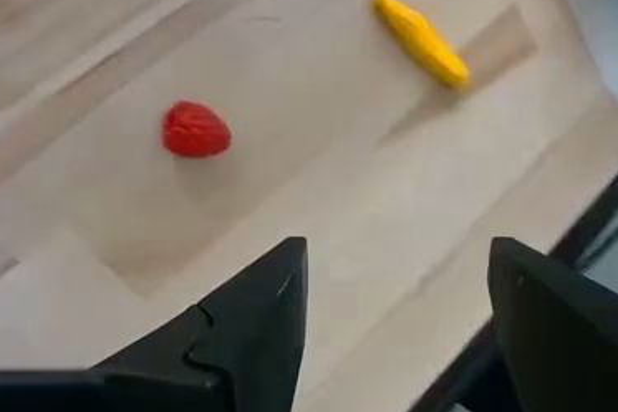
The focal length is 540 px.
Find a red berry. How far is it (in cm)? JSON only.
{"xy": [196, 134], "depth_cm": 21.7}
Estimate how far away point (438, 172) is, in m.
0.289
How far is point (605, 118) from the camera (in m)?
0.343
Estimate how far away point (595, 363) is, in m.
0.069
